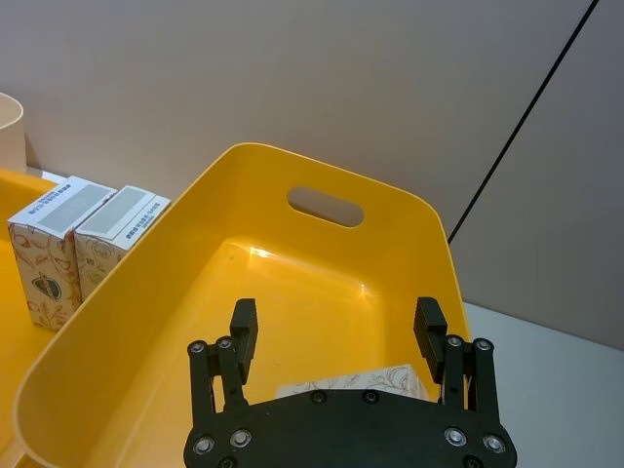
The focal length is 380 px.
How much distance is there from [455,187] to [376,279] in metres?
0.125

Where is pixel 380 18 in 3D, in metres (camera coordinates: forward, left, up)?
(0.307, -0.054, 0.174)

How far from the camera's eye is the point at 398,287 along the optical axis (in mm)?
384

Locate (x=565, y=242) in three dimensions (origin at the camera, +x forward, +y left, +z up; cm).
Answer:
(39.2, -26.0, -0.9)

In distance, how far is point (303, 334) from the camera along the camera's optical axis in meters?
0.353

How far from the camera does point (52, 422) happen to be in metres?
0.166

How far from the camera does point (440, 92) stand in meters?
0.332

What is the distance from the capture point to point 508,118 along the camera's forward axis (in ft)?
1.100

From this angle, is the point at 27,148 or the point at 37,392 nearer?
the point at 37,392

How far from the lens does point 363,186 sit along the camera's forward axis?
37.3 centimetres

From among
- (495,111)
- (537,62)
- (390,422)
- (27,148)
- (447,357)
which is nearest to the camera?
(390,422)

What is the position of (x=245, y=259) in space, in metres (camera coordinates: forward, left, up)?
(0.405, 0.072, -0.027)

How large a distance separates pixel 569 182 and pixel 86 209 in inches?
15.98

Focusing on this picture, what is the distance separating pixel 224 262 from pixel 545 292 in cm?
35.8

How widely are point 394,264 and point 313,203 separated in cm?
10.5

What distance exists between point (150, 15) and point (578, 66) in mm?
360

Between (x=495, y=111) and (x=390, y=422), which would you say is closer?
(x=390, y=422)

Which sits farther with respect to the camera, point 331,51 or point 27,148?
point 27,148

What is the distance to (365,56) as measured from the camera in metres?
0.324

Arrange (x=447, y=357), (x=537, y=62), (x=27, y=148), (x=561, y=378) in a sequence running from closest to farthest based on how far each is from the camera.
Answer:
(x=447, y=357)
(x=537, y=62)
(x=561, y=378)
(x=27, y=148)

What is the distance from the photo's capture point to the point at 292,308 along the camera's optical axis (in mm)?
374

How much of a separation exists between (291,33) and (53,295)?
10.71 inches

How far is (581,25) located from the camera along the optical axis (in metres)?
0.290
